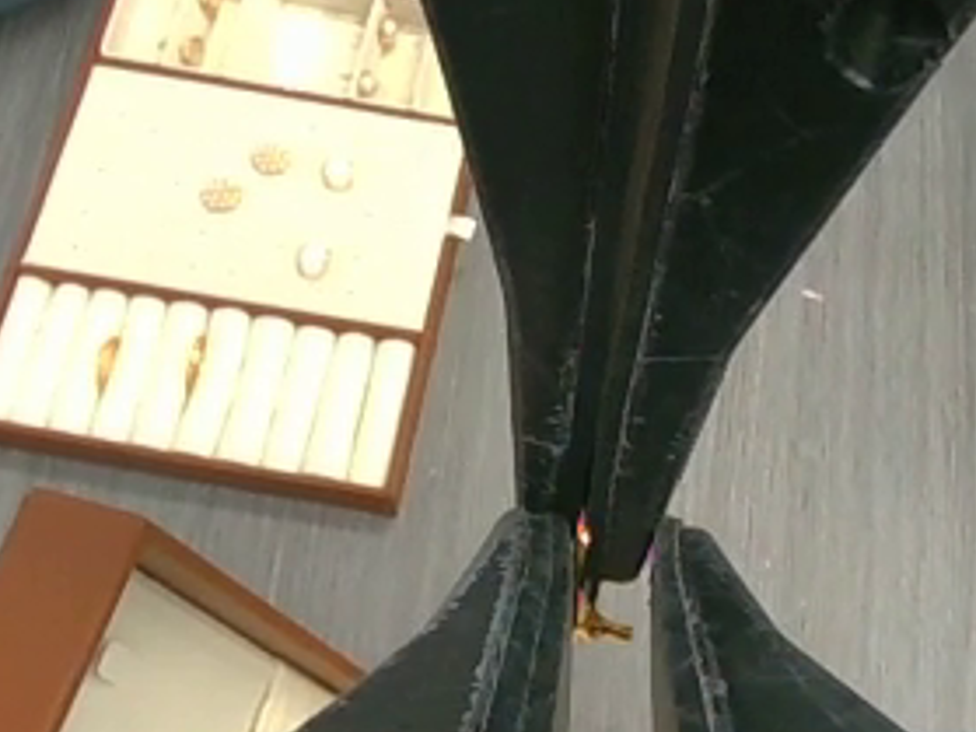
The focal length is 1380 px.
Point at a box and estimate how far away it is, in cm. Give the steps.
Position in the image: (218, 309)
Opposite edges: (47, 174), (449, 282)
Size in pixels = √((449 − 47)² + (282 − 174)²) = 416 px
True size ≈ 15.6 cm
Depth = focal length × true size ÷ size in pixels = 1380 × 15.6 ÷ 416 = 51.8 cm
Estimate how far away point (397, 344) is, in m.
0.499
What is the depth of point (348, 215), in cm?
51.5
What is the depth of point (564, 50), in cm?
10.4
